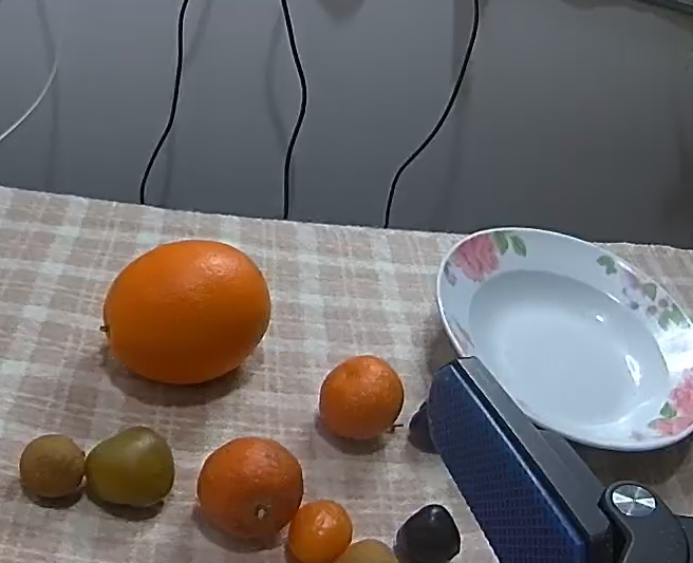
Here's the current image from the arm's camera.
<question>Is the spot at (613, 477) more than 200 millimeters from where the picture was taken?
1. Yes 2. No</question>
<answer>1</answer>
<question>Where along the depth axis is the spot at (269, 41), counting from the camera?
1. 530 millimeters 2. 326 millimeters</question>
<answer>1</answer>
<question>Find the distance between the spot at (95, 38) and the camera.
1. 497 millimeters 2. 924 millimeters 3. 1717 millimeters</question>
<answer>1</answer>
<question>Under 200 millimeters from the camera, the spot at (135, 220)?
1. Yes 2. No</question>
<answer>2</answer>
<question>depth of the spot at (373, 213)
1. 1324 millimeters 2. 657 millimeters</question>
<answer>2</answer>
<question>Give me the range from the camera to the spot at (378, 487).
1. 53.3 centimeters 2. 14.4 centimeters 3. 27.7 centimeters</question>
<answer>3</answer>
